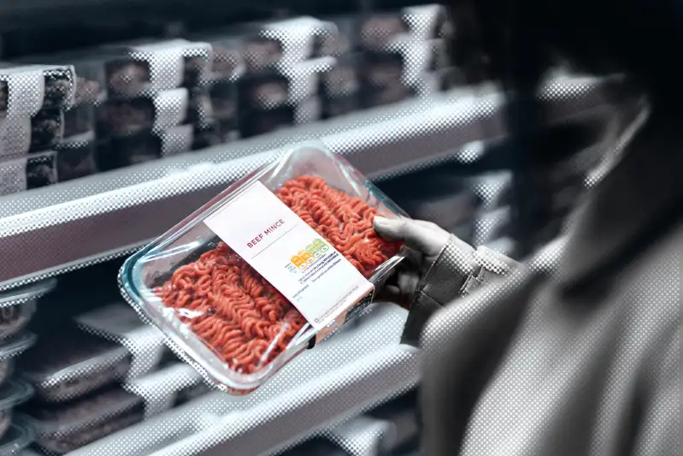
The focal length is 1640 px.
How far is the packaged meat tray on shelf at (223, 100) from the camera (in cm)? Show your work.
Edges: (222, 80), (222, 120)
Physical size ≈ 4.0 cm
Size in the image = 120 - 80 = 40 px
Depth = focal length * physical size / size in the image = 1640 * 4.0 / 40 = 164.0 cm
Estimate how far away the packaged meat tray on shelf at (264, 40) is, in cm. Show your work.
Edges: (212, 44), (334, 23)
Physical size ≈ 12.7 cm
Size in the image = sqrt((334 - 212)^2 + (44 - 23)^2) = 124 px
Depth = focal length * physical size / size in the image = 1640 * 12.7 / 124 = 168.0 cm
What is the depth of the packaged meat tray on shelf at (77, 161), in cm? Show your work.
Edges: (72, 141), (72, 179)
Physical size ≈ 3.5 cm
Size in the image = 179 - 141 = 38 px
Depth = focal length * physical size / size in the image = 1640 * 3.5 / 38 = 151.1 cm
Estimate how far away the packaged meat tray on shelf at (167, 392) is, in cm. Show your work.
Edges: (144, 414), (206, 383)
Physical size ≈ 7.0 cm
Size in the image = sqrt((206 - 144)^2 + (414 - 383)^2) = 69 px
Depth = focal length * physical size / size in the image = 1640 * 7.0 / 69 = 166.4 cm
